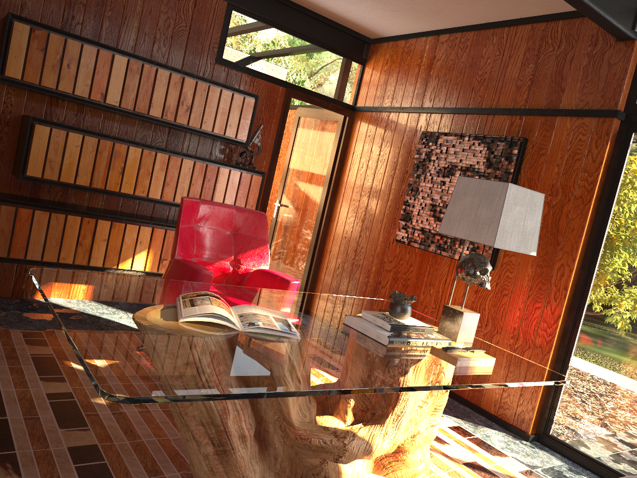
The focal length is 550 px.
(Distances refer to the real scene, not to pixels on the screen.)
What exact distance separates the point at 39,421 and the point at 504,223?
2063 millimetres

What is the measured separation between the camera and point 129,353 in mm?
1436

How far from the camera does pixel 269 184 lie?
15.2 ft

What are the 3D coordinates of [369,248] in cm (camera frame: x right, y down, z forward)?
(42, 8, 460)

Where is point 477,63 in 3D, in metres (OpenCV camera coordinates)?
(1.14, -1.26, 3.94)

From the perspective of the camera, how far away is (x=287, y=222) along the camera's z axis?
5419mm

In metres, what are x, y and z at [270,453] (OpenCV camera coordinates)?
(-0.19, 0.82, 2.12)

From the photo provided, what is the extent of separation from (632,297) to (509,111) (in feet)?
4.61

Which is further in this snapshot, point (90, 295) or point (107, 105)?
point (107, 105)

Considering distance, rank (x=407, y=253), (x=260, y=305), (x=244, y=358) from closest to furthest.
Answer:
(x=244, y=358)
(x=260, y=305)
(x=407, y=253)

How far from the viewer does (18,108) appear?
11.5ft

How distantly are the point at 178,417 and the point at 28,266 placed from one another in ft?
7.97

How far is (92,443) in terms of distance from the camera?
2148 mm

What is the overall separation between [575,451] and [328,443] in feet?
5.92

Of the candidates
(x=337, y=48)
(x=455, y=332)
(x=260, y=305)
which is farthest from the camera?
(x=337, y=48)

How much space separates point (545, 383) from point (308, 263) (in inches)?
125

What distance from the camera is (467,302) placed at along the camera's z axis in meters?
3.74

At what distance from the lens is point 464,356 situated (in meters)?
2.11

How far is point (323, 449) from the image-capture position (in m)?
2.05

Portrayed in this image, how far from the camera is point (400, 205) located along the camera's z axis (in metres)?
4.37

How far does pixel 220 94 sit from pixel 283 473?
8.81ft

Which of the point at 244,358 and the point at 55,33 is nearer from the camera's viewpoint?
the point at 244,358

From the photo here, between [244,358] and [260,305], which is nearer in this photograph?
[244,358]
